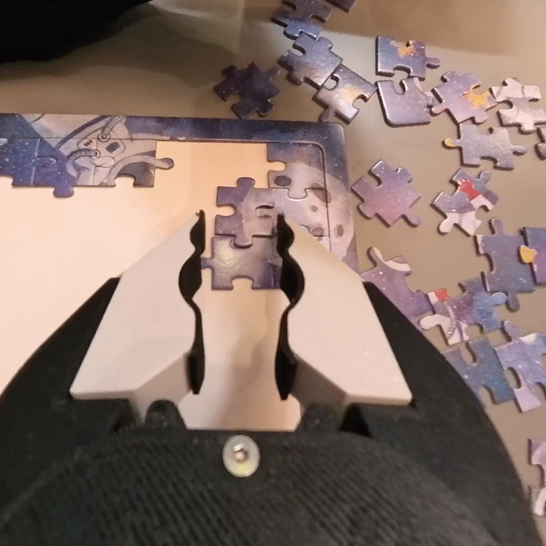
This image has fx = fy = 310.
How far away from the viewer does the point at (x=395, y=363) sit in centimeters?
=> Looking through the camera, the point at (x=395, y=363) is about 7.4 cm away.
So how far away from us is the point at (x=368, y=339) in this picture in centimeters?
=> Along the camera's viewing axis, the point at (x=368, y=339) is 7.9 cm out.
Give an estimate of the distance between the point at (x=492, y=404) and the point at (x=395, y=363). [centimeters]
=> The actual distance between the point at (x=492, y=404) and the point at (x=395, y=363) is close to 13.1 cm.
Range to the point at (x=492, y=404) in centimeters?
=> The depth at the point at (x=492, y=404) is 17.0 cm.
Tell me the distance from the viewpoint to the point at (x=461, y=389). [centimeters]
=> The point at (x=461, y=389) appears at a camera distance of 7.1 cm.
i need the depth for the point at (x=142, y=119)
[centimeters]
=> The camera sees the point at (x=142, y=119) at a depth of 15.9 cm.
